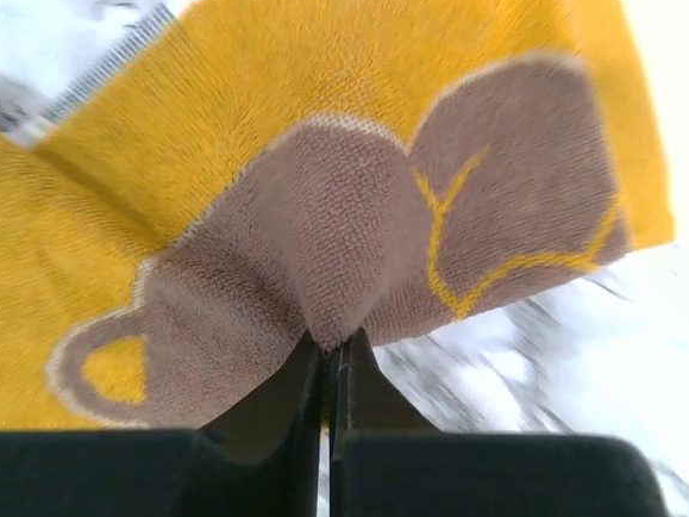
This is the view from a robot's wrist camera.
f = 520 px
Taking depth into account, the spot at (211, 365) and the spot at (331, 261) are 0.06 m apart.
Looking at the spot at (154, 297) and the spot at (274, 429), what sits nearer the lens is the spot at (274, 429).
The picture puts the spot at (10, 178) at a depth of 0.15 m.
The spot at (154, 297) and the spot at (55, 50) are 0.08 m apart.
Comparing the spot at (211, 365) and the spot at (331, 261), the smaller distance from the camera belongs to the spot at (331, 261).
